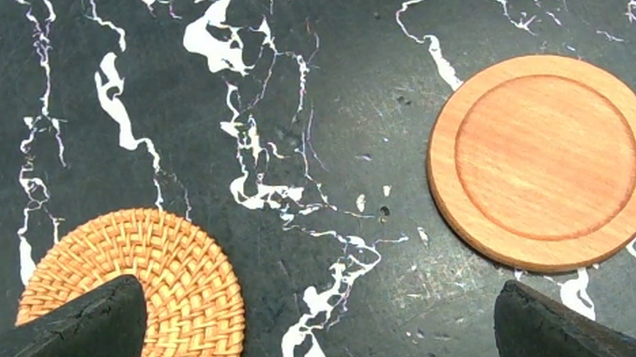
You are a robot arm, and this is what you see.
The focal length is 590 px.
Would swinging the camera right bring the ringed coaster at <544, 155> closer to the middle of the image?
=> Yes.
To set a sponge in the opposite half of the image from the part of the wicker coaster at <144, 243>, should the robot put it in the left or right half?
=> Right.
